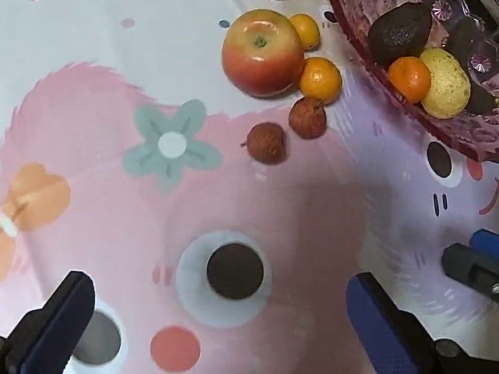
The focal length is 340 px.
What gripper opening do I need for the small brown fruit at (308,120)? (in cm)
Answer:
Just about 3.0 cm.
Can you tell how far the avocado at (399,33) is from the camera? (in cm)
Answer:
26.5 cm or so.
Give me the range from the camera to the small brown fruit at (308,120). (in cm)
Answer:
About 25.4 cm.
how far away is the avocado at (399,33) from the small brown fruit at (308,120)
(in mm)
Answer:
The distance is about 140 mm.
